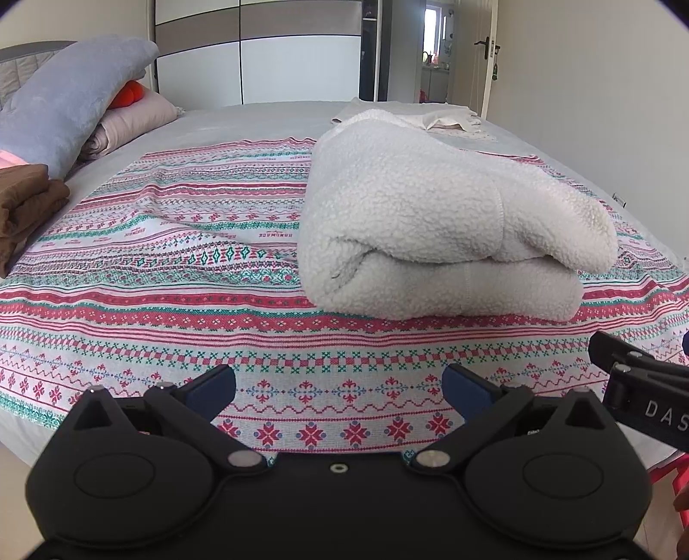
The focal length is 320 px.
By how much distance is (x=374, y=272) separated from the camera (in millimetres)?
233

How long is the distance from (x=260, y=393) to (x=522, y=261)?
227 mm

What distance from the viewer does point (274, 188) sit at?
19.28 inches

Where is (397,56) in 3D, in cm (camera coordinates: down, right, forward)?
(-281.1, 74.2, 302.9)

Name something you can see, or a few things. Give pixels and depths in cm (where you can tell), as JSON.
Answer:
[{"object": "cream fleece garment", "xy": [439, 224], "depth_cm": 20.1}, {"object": "wardrobe", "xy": [259, 48], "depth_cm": 171.0}, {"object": "folded brown garment", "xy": [26, 207]}]

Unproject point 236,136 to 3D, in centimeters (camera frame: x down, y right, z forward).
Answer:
(-43.6, -28.0, 79.9)

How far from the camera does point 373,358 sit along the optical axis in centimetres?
23.0

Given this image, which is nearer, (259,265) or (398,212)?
(398,212)

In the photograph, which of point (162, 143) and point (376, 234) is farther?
point (162, 143)

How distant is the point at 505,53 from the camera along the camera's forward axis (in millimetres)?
1473

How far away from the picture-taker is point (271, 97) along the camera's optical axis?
196.5 centimetres

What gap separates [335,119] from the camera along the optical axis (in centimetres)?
91.0

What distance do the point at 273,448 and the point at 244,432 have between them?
2.2 centimetres

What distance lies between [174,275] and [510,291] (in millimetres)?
320

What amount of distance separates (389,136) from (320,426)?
255mm

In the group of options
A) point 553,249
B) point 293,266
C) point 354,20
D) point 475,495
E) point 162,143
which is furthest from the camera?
point 354,20

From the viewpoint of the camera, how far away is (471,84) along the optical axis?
191.1cm

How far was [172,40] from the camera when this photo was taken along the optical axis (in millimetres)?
1588
